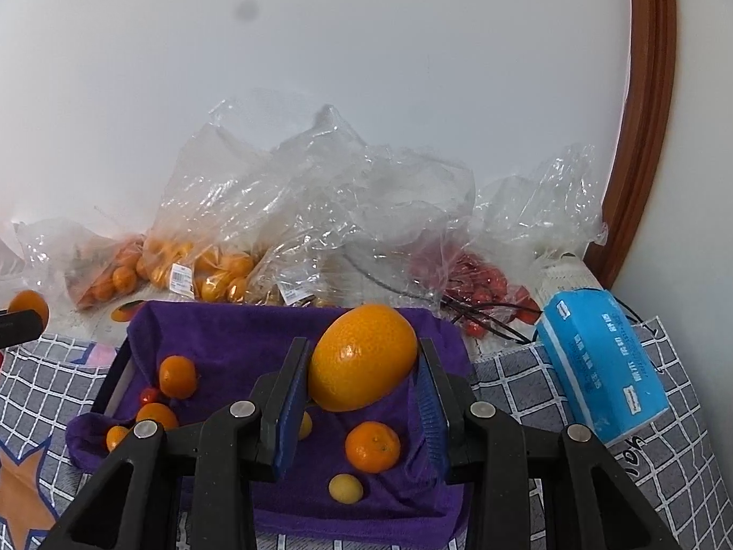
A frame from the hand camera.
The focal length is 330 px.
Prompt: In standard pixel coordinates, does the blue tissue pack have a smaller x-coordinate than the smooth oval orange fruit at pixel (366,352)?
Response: no

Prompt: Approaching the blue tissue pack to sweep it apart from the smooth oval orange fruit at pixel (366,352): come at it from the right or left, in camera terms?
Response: left

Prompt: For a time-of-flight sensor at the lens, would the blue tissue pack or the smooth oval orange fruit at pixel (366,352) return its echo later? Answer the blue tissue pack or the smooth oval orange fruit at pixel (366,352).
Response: the blue tissue pack

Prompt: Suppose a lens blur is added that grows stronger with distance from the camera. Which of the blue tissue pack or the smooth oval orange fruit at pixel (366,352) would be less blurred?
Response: the smooth oval orange fruit

